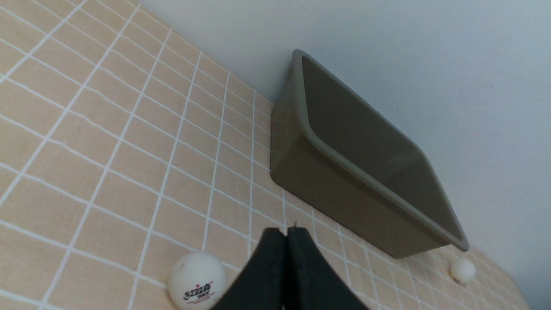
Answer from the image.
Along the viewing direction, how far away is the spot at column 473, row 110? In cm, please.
About 62.9 cm.
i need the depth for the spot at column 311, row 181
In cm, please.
44.9 cm.
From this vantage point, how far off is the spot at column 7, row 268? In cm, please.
Somewhere near 21.8 cm.
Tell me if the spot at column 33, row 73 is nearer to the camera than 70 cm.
Yes
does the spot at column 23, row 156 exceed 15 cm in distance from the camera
Yes
